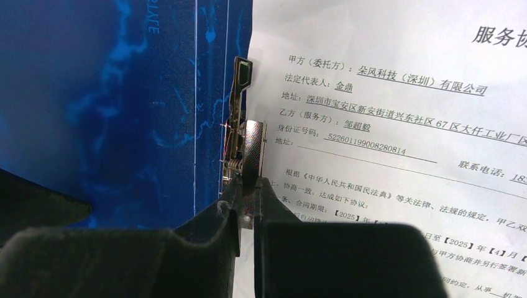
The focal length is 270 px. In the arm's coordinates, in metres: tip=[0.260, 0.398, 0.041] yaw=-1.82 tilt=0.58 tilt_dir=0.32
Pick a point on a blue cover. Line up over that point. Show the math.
Blue cover: at (115, 66)
Where the gripper would land: (261, 168)
Error right in the picture ~ -0.099 m
Error up in the picture ~ 0.058 m
Picture right, in the arm's axes = (cos(yaw), sin(yaw)) = (cos(-1.82), sin(-1.82)) = (-0.247, -0.969)
Picture up, in the arm's axes = (-sin(yaw), cos(yaw)) = (0.969, -0.247)
Move = error right * picture right + error up * picture up = -0.099 * (-0.247, -0.969) + 0.058 * (0.969, -0.247) = (0.081, 0.082) m
Goal = tip + move = (0.260, 0.398) + (0.081, 0.082) = (0.341, 0.480) m
Length of the move = sqrt(0.081**2 + 0.082**2) = 0.115 m
Lined up before the move (within 0.02 m)? 0.115 >= 0.02, so no
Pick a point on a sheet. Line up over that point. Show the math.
Sheet: at (386, 96)
Where the gripper would land: (261, 168)
Error right in the picture ~ 0.064 m
Error up in the picture ~ 0.048 m
Picture right, in the arm's axes = (cos(yaw), sin(yaw)) = (cos(-1.82), sin(-1.82)) = (-0.247, -0.969)
Picture up, in the arm's axes = (-sin(yaw), cos(yaw)) = (0.969, -0.247)
Move = error right * picture right + error up * picture up = 0.064 * (-0.247, -0.969) + 0.048 * (0.969, -0.247) = (0.031, -0.074) m
Goal = tip + move = (0.260, 0.398) + (0.031, -0.074) = (0.291, 0.324) m
Length of the move = sqrt(0.031**2 + (-0.074)**2) = 0.080 m
Lined up before the move (within 0.02 m)? 0.080 >= 0.02, so no
